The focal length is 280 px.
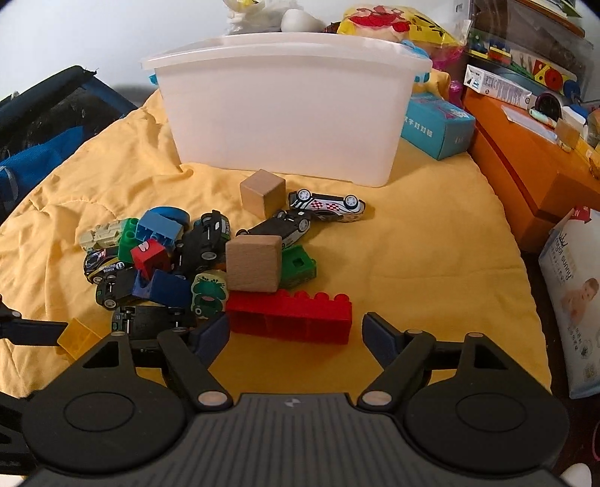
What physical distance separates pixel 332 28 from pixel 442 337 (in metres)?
0.694

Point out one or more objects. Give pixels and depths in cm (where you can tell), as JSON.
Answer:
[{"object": "teal box", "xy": [437, 127], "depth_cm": 30.9}, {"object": "long red brick", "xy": [291, 317], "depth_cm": 15.5}, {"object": "white wipes pack", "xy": [574, 300]}, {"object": "wooden cube", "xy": [255, 262], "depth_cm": 15.8}, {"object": "dark blue bag", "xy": [41, 124]}]

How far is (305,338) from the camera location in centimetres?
16.4

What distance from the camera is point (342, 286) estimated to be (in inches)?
7.63

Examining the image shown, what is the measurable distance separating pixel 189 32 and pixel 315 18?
0.432 meters

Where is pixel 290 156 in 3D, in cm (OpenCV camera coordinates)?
(-0.6, -9.4, 26.8)

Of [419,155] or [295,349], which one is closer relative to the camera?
[295,349]

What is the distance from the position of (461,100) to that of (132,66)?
106.3 cm

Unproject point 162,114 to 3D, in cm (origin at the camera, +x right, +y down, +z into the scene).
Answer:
(-23.3, -23.6, 40.2)

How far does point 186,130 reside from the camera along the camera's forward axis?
0.262m

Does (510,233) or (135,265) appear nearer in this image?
(135,265)

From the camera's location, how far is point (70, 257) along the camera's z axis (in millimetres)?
204

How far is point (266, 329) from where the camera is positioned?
165mm

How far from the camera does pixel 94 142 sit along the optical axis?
0.356m

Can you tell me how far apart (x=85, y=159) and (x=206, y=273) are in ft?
1.164

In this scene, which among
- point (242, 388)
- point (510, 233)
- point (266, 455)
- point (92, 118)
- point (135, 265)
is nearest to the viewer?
point (266, 455)

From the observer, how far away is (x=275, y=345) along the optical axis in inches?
6.49

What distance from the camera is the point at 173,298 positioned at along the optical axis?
6.47 inches
